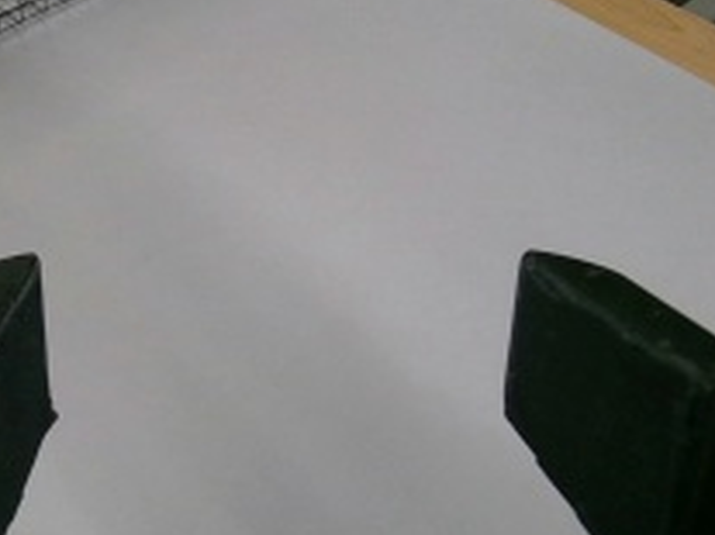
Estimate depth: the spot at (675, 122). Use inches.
14.5 inches.
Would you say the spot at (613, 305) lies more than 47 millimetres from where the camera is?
Yep.
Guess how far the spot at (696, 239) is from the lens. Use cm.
33.0 centimetres.
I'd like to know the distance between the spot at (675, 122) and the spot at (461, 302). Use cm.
15.0 centimetres.
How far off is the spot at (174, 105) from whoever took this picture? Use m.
0.324 metres.
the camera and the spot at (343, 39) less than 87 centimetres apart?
Yep.
